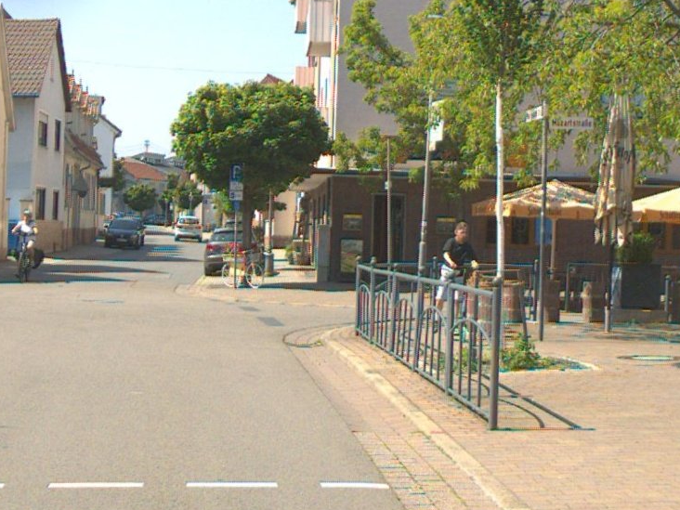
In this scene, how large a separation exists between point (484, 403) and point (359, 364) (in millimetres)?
4552

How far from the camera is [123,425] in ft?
36.0

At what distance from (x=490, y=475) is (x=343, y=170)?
2683 cm

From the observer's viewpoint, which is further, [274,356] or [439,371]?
[274,356]

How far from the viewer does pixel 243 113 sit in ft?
123

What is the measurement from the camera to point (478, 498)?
8.00 m

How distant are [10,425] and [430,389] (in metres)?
3.90

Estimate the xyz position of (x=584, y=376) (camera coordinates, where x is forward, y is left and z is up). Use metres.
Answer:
(14.12, -2.28, -1.08)

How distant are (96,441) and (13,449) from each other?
1.96 ft

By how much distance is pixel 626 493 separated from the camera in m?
8.19

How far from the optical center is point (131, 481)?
8323mm

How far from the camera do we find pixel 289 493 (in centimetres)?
820

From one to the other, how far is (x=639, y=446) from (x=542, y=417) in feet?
5.03

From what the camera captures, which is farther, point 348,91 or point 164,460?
point 348,91

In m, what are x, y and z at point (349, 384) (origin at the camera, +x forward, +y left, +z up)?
(14.73, -0.09, -1.20)

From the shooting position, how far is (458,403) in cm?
1209

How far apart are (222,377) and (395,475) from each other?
617 cm

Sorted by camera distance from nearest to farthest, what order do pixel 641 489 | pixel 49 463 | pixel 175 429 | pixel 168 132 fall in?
pixel 641 489 < pixel 49 463 < pixel 175 429 < pixel 168 132

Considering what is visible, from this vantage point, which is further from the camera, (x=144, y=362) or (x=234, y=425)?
(x=144, y=362)

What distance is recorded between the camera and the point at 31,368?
15.7 m

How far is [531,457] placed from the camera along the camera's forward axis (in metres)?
9.24

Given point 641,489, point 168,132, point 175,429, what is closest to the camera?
point 641,489

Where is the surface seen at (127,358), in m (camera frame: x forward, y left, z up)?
(17.00, 2.42, -1.12)
